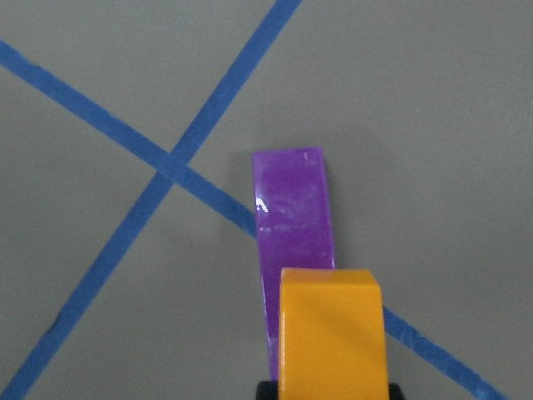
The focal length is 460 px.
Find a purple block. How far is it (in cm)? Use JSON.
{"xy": [291, 191], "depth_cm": 19.3}
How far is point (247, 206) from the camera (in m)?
0.22
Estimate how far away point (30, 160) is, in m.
0.22
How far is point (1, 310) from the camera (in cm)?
22.0
